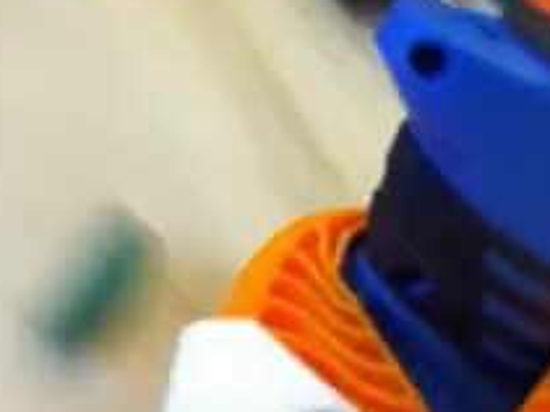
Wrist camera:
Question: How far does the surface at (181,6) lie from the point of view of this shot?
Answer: ~74.1cm

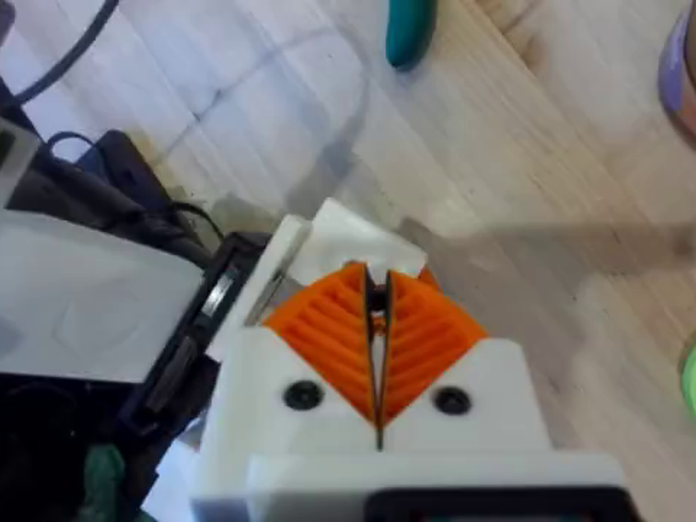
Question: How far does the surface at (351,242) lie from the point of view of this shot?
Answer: ~23.2cm

